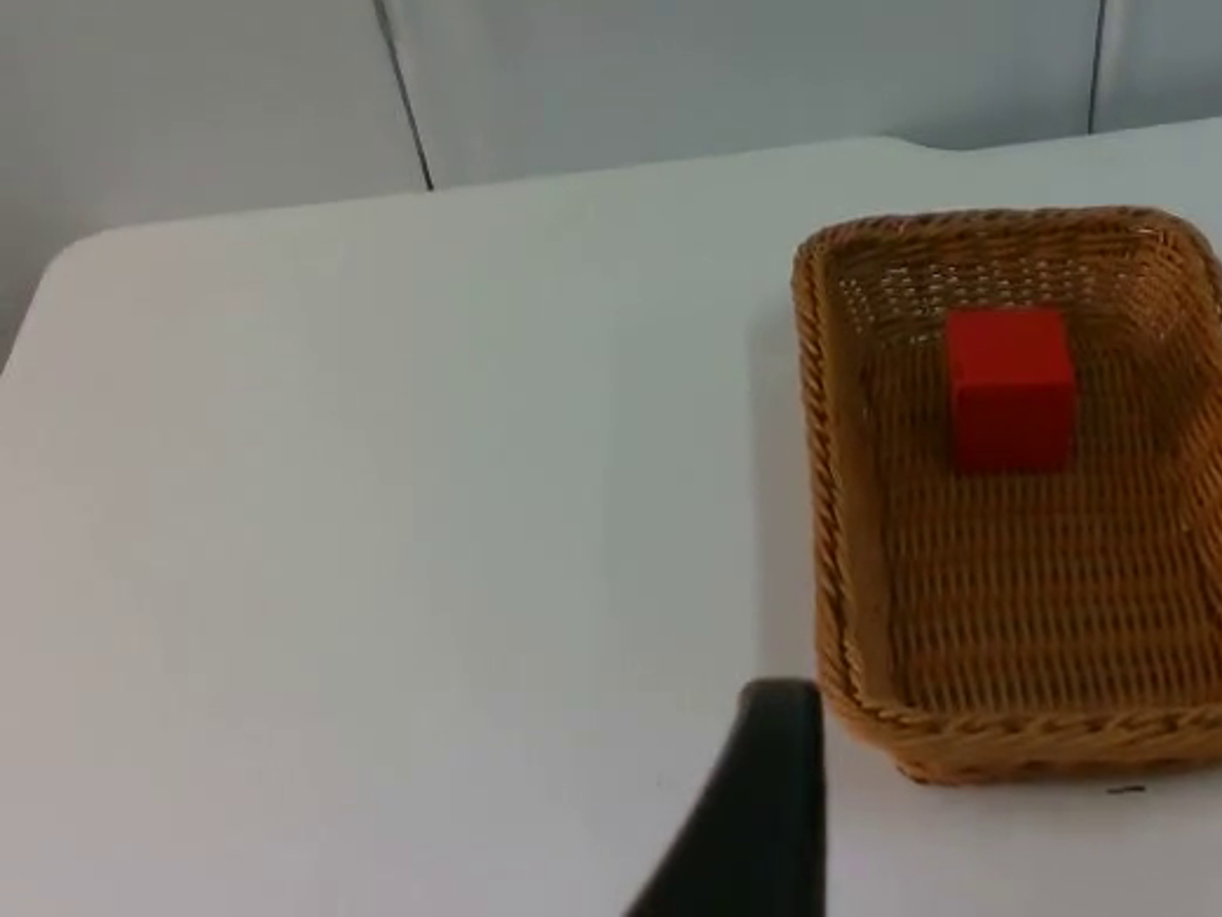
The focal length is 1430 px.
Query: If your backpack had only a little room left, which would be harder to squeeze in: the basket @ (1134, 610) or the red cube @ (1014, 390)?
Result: The basket.
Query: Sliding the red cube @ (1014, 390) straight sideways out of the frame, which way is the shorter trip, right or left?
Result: Right.
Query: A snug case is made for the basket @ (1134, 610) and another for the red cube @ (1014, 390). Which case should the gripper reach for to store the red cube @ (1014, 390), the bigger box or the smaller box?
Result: The smaller box.
